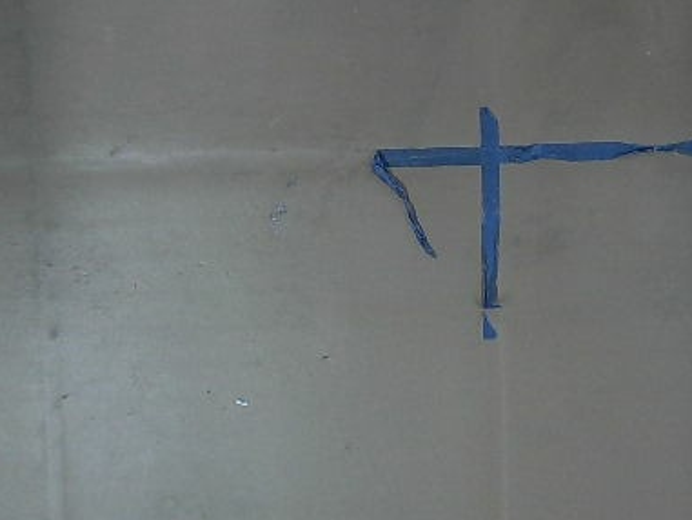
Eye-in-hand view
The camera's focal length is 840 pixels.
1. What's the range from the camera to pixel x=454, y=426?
46.8 cm.
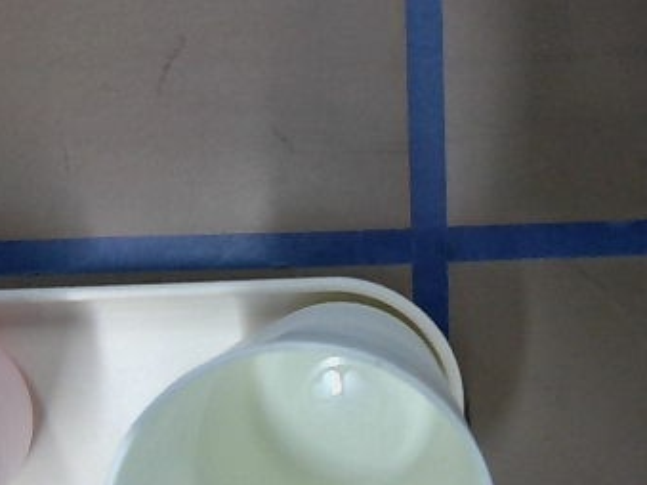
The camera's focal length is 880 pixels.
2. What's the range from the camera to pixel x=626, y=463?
24.6 cm.
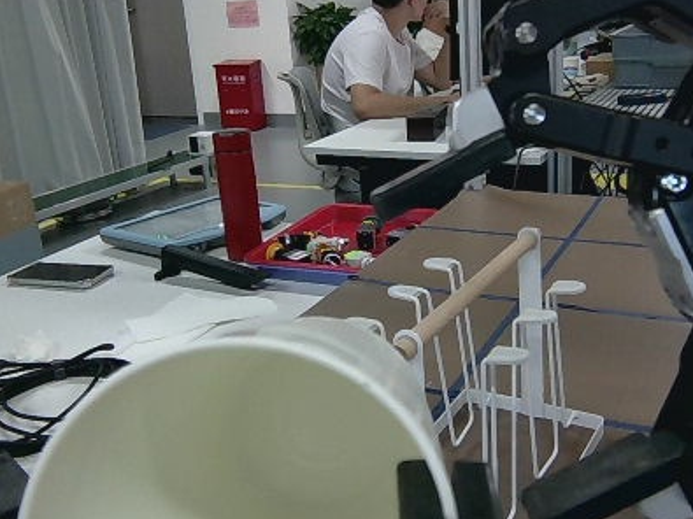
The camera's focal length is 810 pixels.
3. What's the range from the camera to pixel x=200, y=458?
20.7 cm.
